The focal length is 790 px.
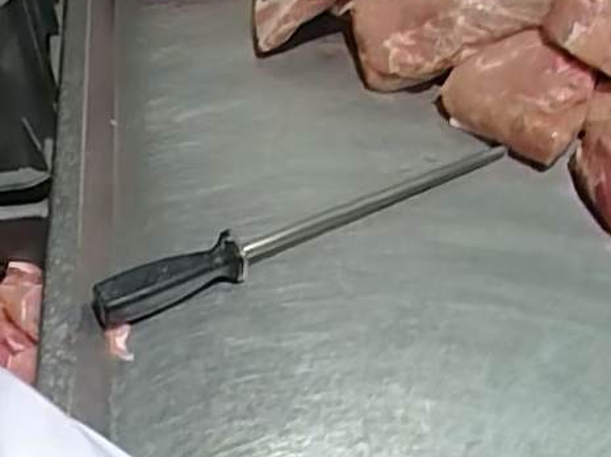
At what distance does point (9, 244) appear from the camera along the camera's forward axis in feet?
2.639

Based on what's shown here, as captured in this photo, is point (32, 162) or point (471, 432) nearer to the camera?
point (471, 432)

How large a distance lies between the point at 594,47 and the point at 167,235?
45.5 cm

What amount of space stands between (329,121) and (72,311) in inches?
12.78

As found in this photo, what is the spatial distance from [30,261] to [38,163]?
104 millimetres

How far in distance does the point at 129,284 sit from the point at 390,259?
227 mm

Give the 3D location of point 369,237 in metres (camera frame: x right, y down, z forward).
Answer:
(0.057, 0.008, 0.697)

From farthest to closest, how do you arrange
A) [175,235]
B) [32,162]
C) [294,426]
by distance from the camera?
[32,162] > [175,235] > [294,426]

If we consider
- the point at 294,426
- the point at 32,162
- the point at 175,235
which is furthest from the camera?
the point at 32,162

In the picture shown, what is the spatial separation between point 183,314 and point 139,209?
0.121 meters

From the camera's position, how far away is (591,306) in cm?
66.6

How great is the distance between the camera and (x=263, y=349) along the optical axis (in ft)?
2.015

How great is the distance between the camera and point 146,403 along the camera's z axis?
0.574 meters

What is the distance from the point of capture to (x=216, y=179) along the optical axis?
0.728 m

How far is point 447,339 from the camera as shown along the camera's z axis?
0.634m

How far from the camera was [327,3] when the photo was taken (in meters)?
0.848

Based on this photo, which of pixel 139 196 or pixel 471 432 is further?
pixel 139 196

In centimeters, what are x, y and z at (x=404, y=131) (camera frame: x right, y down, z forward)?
(9.9, -9.7, 79.4)

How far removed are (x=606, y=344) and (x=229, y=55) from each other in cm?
47.8

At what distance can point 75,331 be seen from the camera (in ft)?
1.957

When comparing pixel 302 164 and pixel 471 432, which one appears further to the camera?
pixel 302 164

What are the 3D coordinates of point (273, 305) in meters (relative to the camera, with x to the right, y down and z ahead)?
(-0.026, 0.063, 0.643)

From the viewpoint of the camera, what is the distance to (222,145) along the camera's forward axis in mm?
755
